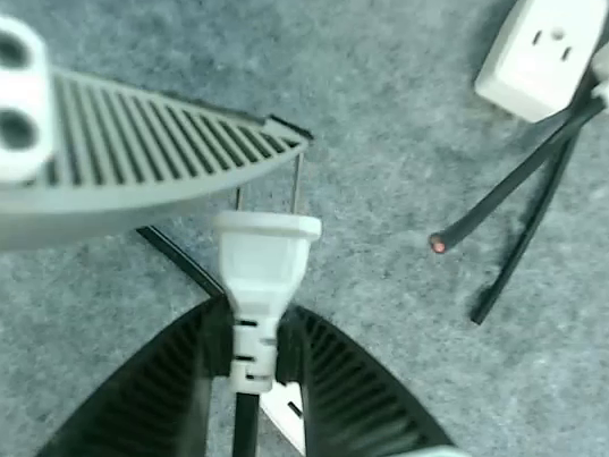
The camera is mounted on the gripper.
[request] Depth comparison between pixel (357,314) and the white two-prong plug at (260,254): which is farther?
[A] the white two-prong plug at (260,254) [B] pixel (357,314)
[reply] B
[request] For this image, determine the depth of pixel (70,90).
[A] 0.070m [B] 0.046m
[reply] A
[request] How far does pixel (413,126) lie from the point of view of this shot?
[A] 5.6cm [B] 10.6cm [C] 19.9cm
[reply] C
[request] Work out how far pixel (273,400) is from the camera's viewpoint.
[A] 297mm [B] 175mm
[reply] B
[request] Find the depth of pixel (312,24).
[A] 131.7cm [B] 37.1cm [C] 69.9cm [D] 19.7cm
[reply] D
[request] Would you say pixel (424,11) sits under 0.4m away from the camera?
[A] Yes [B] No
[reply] A
